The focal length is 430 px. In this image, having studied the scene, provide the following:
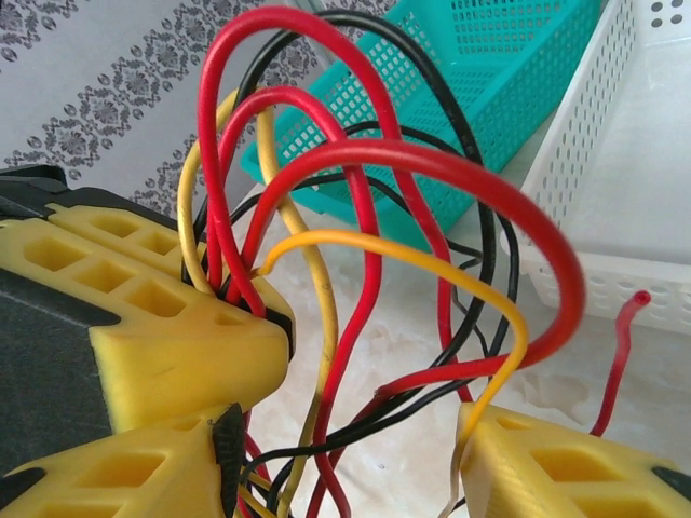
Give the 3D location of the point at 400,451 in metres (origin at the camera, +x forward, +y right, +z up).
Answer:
(0.299, 0.038, -0.133)

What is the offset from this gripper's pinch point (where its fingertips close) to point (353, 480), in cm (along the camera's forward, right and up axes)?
(20.9, 0.5, -12.0)

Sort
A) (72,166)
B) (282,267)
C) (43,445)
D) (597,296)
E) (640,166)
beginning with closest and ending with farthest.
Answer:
(43,445)
(597,296)
(640,166)
(282,267)
(72,166)

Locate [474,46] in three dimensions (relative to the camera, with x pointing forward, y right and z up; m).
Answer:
(0.537, 0.164, 0.276)

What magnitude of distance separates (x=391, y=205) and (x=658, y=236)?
18.9 centimetres

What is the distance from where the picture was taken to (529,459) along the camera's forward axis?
0.066 m

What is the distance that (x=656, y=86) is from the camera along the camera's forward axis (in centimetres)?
37.5

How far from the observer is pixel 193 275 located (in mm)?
96

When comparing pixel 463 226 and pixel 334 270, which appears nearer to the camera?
pixel 463 226

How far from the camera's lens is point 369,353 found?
1.194 feet

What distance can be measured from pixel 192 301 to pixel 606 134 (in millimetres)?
401

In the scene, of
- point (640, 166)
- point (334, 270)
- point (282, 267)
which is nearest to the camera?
point (640, 166)

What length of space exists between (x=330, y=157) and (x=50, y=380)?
0.215 feet

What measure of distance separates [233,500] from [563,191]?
0.311 m

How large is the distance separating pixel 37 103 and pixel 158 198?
184 millimetres

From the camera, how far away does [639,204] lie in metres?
0.317

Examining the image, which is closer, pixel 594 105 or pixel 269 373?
pixel 269 373

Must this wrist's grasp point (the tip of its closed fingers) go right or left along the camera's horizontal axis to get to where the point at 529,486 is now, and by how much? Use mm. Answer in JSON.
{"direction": "right", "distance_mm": 25}

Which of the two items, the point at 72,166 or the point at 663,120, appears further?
the point at 72,166

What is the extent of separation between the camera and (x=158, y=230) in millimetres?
111

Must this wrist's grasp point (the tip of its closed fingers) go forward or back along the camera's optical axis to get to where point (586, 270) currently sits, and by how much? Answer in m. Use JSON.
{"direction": "forward", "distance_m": 0.136}

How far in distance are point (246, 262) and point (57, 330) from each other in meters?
0.036

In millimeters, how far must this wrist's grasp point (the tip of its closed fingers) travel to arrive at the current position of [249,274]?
39

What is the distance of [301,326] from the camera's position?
42.5 centimetres

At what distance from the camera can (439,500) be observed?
10.52 inches

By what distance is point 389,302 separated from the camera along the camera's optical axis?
0.387 meters

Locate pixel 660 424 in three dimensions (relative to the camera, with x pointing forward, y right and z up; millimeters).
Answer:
(235, 176, -90)
